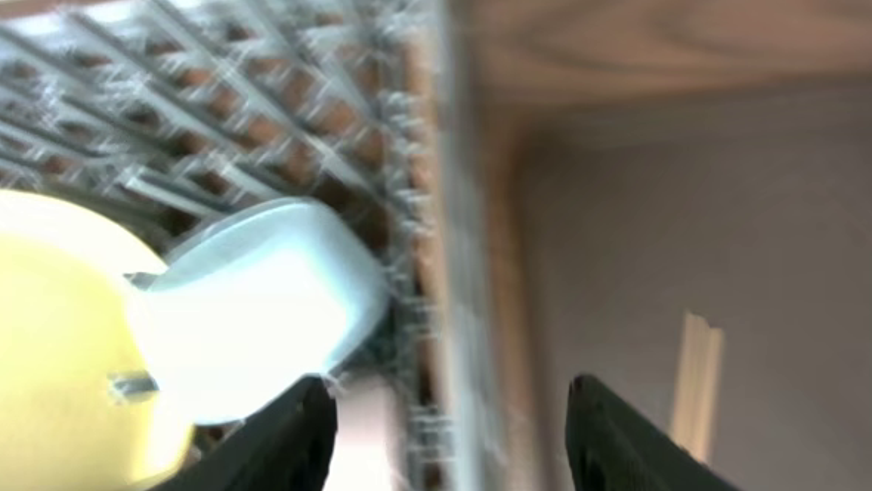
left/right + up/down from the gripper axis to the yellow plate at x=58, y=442 18.8 cm to the left / 12.4 cm down
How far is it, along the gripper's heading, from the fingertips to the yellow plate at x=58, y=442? 9.3 cm
